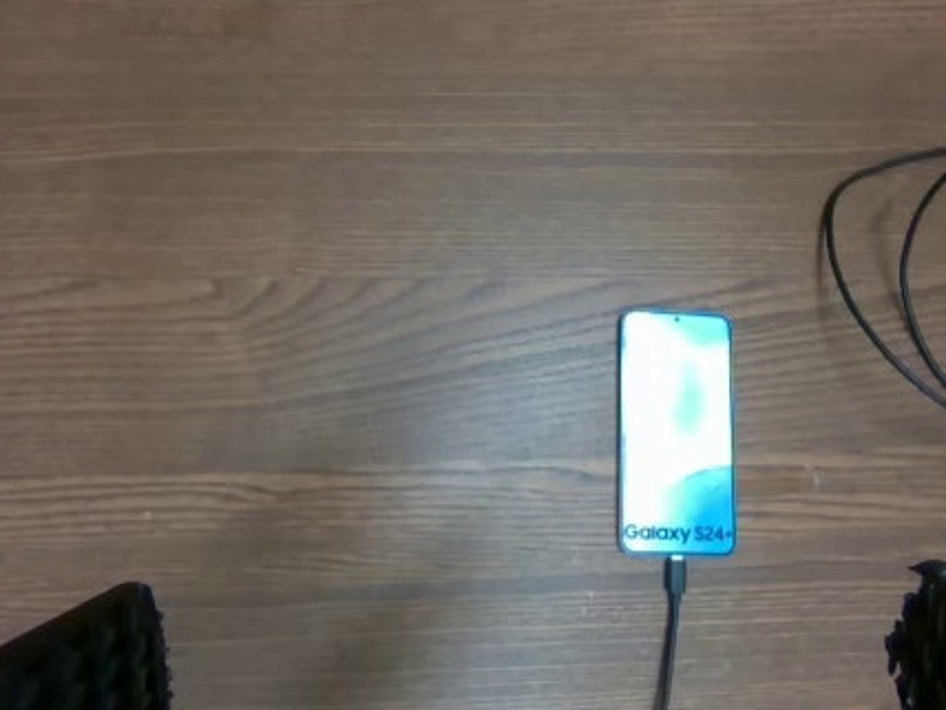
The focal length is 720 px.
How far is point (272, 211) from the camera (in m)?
0.466
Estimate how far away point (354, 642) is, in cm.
42.6
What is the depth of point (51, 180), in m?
0.452
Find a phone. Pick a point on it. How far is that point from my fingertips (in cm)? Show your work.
Where the fingertips would meet: pixel (503, 623), depth ≈ 9.5 cm
Phone: pixel (677, 397), depth ≈ 46.7 cm
Forward = object depth - fingertip depth = 46.7 - 9.5 = 37.2 cm
Right of the fingertips ≈ 10.9 cm
Down from the fingertips ≈ -1.5 cm
Straight-line distance = √(forward² + right² + down²) = √(37.2² + 10.9² + (-1.5)²) = 38.8 cm
